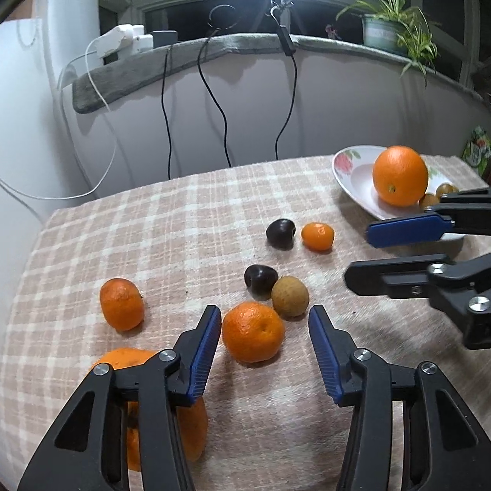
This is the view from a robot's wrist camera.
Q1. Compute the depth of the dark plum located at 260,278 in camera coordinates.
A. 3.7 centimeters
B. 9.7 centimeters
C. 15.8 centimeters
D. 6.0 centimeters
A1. C.

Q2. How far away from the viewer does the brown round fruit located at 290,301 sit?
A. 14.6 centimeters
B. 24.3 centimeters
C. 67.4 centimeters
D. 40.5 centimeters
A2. A.

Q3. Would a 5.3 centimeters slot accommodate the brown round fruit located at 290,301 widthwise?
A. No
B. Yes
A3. B.

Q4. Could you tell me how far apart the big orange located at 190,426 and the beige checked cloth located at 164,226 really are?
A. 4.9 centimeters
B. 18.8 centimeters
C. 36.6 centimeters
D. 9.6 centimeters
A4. B.

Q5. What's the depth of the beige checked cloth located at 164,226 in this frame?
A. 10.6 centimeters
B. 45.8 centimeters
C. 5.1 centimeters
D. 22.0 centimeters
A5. D.

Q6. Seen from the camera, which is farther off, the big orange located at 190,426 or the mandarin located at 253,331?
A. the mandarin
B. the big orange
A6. A.

